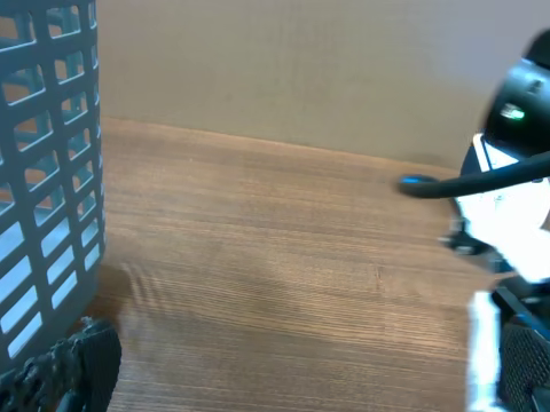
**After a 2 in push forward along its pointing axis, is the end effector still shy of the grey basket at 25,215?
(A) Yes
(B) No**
(A)

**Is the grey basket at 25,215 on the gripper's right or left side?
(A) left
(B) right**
(A)

